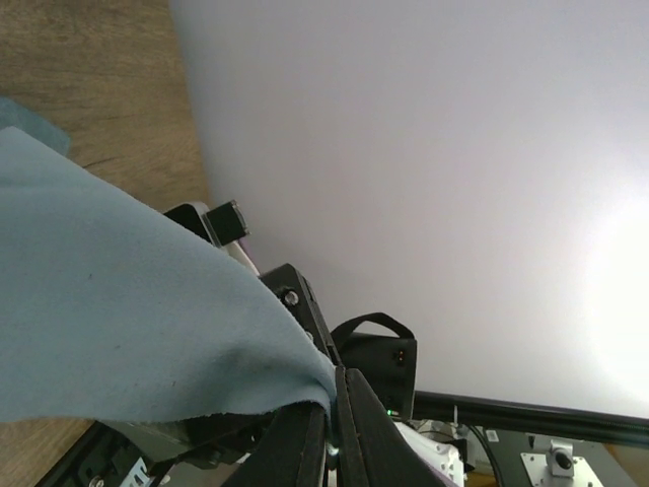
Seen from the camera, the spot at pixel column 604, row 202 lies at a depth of 547 millimetres.
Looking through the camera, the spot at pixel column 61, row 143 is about 336 millimetres away.
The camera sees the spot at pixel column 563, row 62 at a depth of 490 millimetres.
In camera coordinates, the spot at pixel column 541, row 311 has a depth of 640 millimetres.
